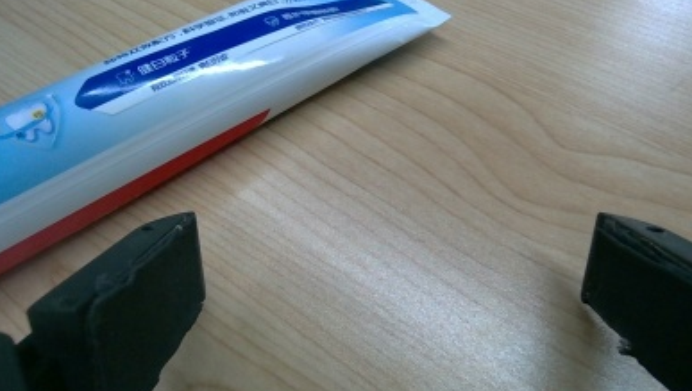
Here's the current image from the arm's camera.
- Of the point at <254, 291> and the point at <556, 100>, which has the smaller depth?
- the point at <254, 291>
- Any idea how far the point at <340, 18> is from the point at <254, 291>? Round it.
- about 4 in
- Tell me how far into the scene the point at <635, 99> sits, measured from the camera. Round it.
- about 5 in
